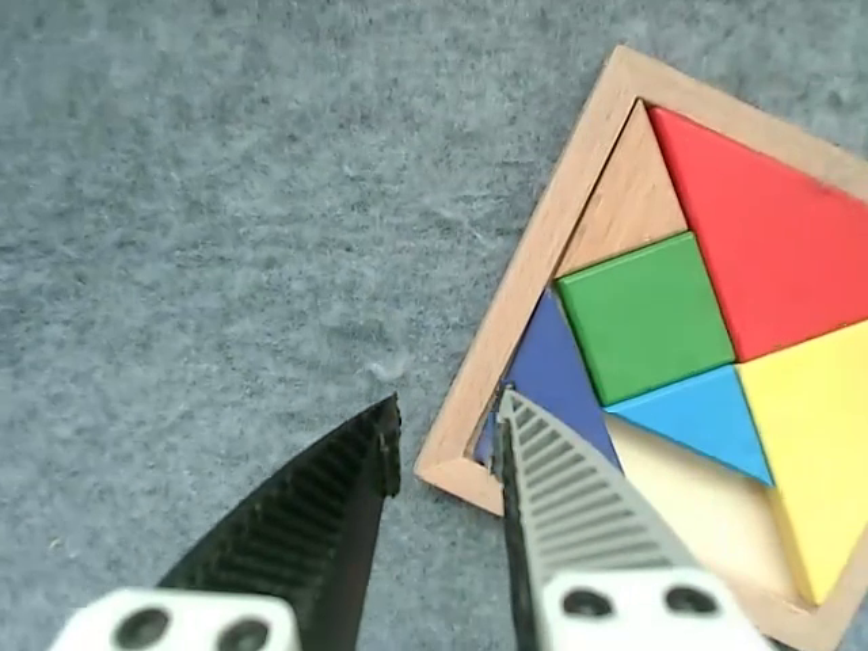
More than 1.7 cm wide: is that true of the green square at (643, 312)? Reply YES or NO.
YES
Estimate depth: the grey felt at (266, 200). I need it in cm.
16 cm, roughly.
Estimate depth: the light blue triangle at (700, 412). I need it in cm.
About 16 cm from the camera.
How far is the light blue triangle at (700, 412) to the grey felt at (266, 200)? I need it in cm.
Looks like 13 cm.
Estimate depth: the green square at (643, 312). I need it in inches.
I'd estimate 6 in.
